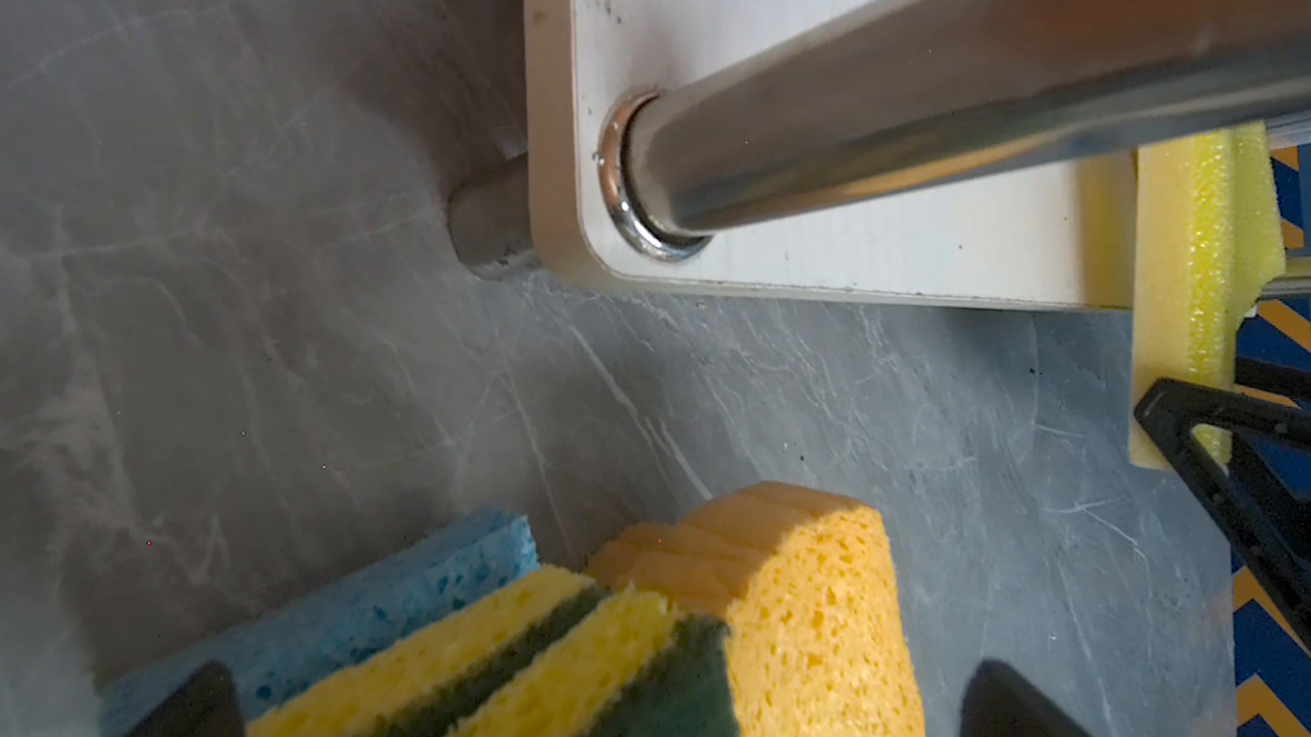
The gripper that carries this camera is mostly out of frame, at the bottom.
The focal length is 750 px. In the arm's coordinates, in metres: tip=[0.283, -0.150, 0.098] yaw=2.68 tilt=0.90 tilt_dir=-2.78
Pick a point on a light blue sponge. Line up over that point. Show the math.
Light blue sponge: pixel (318, 635)
Spot straight below the gripper: (482, 658)
Error right in the image: about -0.013 m
Error up in the image: about -0.001 m
Image right, in the arm's axes = (cos(yaw), sin(yaw)) = (cos(2.68), sin(2.68)) = (-0.895, 0.445)
Image up, in the arm's axes = (-sin(yaw), cos(yaw)) = (-0.445, -0.895)
Move = error right * image right + error up * image up = -0.013 * (-0.895, 0.445) + (-0.001) * (-0.445, -0.895) = (0.012, -0.005) m
Target = tip + move = (0.283, -0.150) + (0.012, -0.005) = (0.295, -0.155) m
Distance to move = sqrt(0.012^2 + (-0.005)^2) = 0.013 m
Lined up before the move (within 0.02 m)? 0.013 < 0.02, so yes
